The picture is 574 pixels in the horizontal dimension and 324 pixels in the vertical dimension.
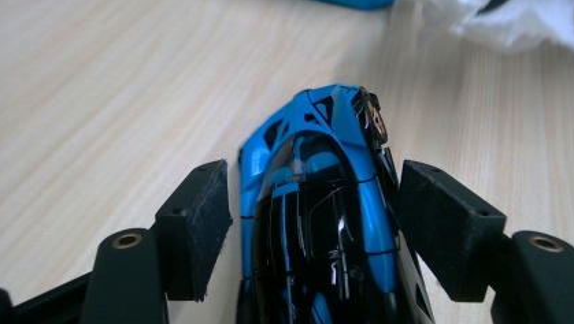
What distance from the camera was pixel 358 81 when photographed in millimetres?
202

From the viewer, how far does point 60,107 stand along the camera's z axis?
0.602ft

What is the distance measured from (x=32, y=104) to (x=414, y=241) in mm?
227

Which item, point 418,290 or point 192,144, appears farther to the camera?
point 192,144

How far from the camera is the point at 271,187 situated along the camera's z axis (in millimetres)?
98

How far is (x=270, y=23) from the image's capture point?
0.757 ft

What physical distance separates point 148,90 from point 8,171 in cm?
8.6

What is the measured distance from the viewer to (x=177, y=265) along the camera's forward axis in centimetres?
6.7

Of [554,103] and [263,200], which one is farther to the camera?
[554,103]

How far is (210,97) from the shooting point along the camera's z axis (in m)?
0.191

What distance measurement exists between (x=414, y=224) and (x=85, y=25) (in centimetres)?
26.5

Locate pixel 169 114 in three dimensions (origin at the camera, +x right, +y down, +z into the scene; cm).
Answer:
(-7.2, -3.0, 18.3)

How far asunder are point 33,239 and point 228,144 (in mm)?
104

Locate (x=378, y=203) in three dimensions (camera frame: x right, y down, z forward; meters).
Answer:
(0.027, 0.012, 0.088)

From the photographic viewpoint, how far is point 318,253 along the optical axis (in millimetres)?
82

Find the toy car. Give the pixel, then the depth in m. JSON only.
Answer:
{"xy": [319, 223], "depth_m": 0.086}

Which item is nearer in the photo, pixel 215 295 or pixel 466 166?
pixel 215 295

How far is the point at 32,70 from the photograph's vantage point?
199 millimetres
